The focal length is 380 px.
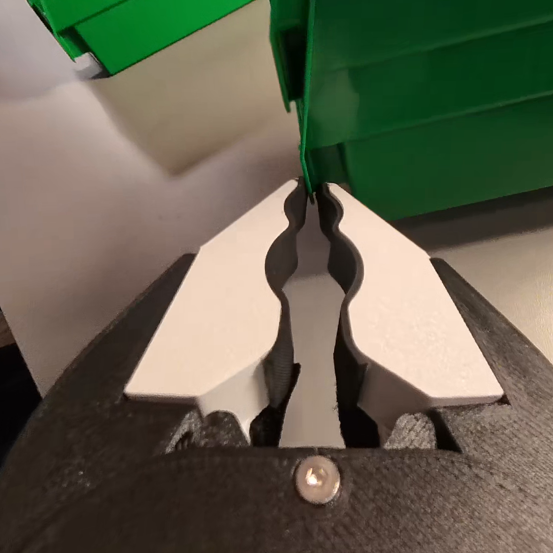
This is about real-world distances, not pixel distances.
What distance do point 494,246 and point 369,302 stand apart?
132 mm

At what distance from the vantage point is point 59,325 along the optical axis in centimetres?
22.4

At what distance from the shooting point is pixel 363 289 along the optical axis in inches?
3.38

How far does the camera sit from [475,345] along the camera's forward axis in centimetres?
7.3

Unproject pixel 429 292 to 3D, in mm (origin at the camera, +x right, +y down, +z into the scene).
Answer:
(35, 3, 84)

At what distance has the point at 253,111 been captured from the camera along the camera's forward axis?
0.269 meters

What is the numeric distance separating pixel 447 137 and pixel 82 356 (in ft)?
0.406

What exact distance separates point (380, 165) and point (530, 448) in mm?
101

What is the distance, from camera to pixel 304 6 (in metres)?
0.091

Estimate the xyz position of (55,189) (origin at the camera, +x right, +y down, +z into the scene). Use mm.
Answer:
(-152, -65, 280)

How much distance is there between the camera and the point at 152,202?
0.822 ft

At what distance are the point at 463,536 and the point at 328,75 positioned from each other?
106mm

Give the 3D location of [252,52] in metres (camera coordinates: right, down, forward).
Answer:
(-0.020, -0.197, 0.306)

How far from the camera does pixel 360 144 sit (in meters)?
0.125

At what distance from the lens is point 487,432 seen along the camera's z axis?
61 millimetres

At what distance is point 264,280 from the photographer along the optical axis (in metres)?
0.089
